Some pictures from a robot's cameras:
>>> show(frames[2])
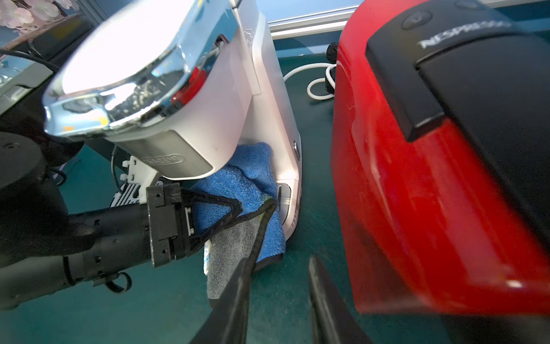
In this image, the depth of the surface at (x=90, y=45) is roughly 14.9 cm.
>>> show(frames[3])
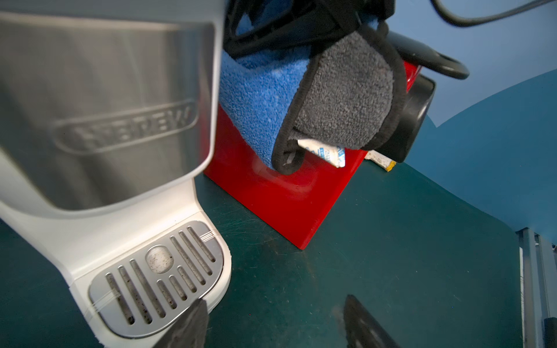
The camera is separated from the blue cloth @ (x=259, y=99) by 12.3 cm.
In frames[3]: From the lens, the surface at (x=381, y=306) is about 20.8 cm away.
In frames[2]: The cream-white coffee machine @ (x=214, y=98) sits 13.7 cm from the camera.
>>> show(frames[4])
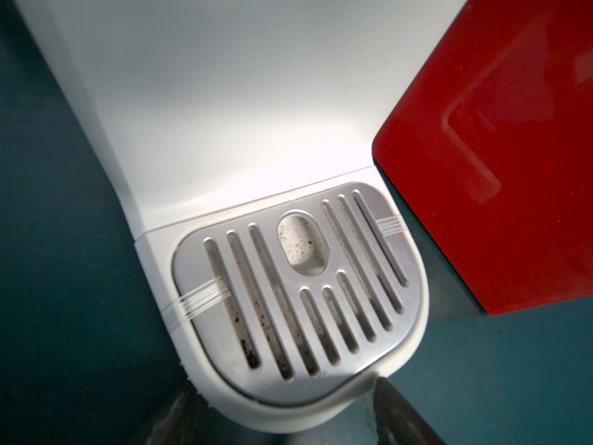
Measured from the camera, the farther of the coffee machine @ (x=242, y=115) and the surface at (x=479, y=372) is the surface at (x=479, y=372).
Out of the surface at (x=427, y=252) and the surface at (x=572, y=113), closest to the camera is the surface at (x=572, y=113).
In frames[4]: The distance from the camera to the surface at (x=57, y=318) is 8.3 cm.
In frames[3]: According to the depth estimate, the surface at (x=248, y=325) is 17.2 cm from the camera.
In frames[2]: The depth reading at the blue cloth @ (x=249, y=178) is 25.3 cm.
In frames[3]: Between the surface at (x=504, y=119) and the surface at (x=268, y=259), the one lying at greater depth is the surface at (x=504, y=119).
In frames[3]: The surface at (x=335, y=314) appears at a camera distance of 19.3 cm.
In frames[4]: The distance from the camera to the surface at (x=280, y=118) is 8.7 cm.
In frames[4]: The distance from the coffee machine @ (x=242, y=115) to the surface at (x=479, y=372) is 19.2 cm.
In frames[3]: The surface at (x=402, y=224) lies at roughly 29.0 cm from the camera.
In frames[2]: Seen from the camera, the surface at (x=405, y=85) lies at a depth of 9.0 cm.
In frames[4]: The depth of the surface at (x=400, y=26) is 8.5 cm.
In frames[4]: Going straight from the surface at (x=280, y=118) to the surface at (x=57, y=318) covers 10.2 cm.
